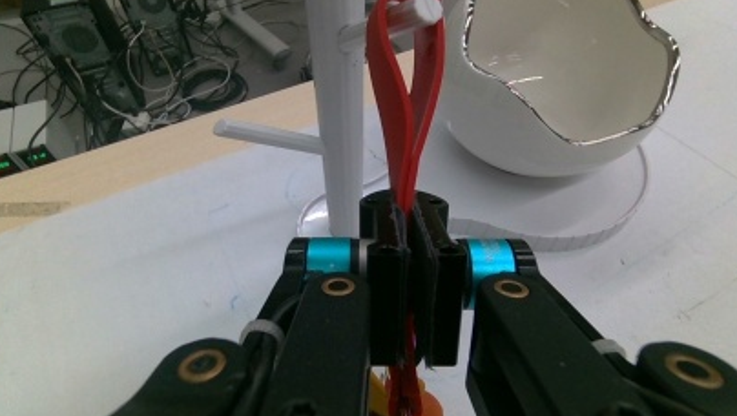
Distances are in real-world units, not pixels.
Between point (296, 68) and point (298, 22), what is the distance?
357 millimetres

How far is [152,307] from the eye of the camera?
0.215 m

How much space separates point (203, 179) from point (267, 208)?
55mm

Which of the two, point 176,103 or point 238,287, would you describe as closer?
point 238,287

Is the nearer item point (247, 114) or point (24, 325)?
point (24, 325)

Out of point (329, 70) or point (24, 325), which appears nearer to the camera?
point (329, 70)

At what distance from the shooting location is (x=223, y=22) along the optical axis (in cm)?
174.0

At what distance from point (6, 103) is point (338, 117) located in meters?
1.852

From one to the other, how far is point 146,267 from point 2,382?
0.265 ft

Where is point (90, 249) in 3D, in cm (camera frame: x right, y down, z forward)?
(-17.0, 2.5, 23.8)

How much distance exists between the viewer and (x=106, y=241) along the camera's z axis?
0.241 m

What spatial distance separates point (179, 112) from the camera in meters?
1.386

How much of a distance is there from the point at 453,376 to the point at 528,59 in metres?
0.219

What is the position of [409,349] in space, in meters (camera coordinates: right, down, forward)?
(0.009, 0.030, 0.085)

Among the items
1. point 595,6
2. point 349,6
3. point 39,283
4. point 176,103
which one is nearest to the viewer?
point 349,6

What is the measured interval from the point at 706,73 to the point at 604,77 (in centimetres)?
19.3

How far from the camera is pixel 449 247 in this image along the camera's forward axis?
0.080 meters

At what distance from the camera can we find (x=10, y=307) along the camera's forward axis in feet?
0.702

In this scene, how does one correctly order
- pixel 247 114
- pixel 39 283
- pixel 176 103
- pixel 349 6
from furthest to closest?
pixel 176 103, pixel 247 114, pixel 39 283, pixel 349 6

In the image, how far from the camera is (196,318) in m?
0.212

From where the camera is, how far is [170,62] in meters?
1.465

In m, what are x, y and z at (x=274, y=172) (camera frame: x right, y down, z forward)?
(-0.066, -0.025, 0.278)

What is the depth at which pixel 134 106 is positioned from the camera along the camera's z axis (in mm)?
1324
